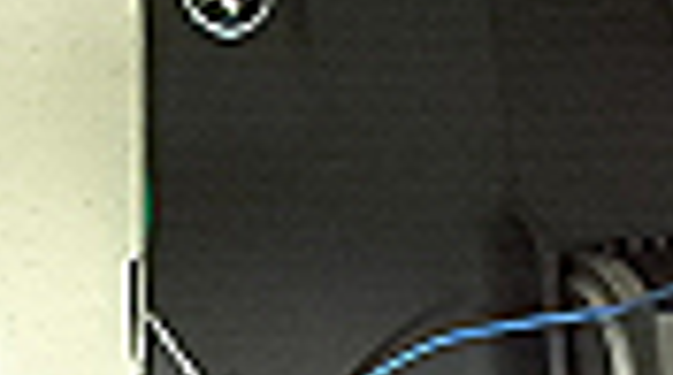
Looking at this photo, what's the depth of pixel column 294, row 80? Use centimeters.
44.0 centimeters.
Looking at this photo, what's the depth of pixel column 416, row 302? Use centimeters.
40.6 centimeters.
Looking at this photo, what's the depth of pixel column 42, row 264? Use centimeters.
69.6 centimeters.
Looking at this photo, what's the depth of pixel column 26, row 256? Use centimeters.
69.6 centimeters.
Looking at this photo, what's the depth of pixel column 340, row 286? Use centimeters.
41.2 centimeters.
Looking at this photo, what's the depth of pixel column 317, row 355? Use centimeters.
40.3 centimeters.
